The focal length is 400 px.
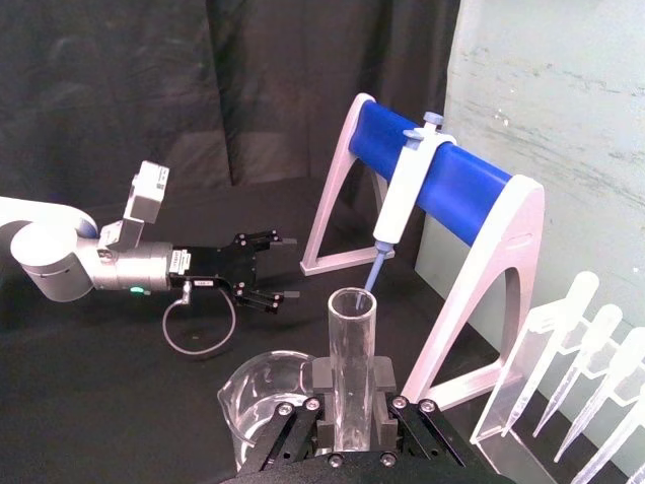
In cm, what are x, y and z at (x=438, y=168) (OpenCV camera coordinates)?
(11.4, -7.2, 39.2)

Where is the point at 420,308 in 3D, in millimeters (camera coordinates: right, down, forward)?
(145, 99, 591)

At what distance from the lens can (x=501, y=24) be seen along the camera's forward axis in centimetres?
73.3

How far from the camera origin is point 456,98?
87.3 centimetres

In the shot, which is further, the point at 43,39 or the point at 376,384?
the point at 43,39

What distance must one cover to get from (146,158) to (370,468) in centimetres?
80.9

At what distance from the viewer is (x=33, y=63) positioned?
2.089 ft

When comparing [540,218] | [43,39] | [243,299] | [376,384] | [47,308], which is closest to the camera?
[376,384]

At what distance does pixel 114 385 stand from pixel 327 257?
1.152 ft

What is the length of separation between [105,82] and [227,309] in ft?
1.51

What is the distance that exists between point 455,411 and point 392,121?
13.32 inches

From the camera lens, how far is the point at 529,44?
2.274 feet

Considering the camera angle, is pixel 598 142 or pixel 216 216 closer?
pixel 598 142

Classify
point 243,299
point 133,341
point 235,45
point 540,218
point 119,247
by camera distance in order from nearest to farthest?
point 540,218 → point 119,247 → point 243,299 → point 133,341 → point 235,45

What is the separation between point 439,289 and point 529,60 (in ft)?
1.95

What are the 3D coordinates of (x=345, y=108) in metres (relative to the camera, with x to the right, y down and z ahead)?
(0.050, -0.296, 0.882)

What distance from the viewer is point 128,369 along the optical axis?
1.545 feet

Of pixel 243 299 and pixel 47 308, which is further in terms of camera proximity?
pixel 47 308

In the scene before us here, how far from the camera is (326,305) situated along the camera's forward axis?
584 mm

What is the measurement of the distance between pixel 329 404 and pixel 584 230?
2.319 ft

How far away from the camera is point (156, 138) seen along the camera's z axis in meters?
0.77

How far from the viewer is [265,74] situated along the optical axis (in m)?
0.79

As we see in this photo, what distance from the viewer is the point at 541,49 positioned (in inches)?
26.64
